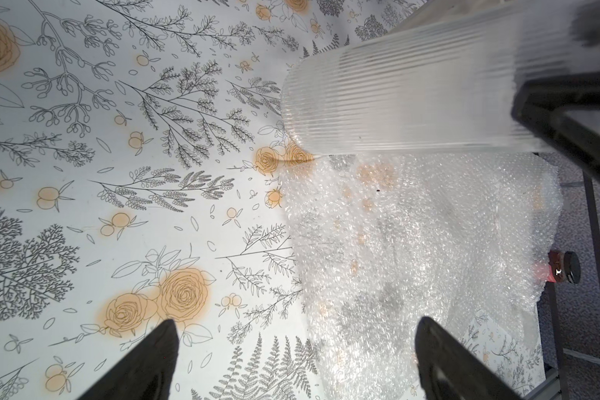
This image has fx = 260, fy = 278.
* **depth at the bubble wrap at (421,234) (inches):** 15.6
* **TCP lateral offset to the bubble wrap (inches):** right: 7.8
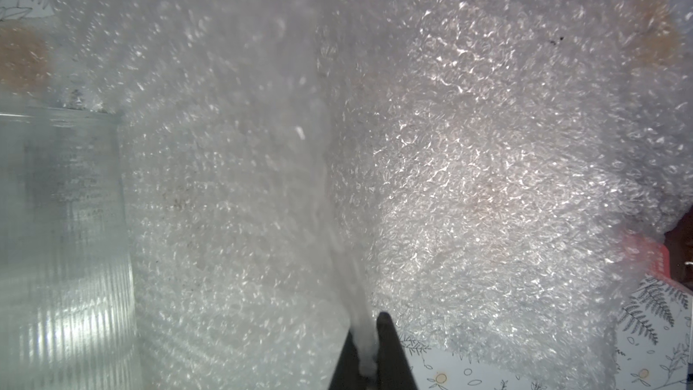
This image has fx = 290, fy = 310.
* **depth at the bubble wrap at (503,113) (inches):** 8.2
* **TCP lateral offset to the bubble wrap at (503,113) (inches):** right: 3.8
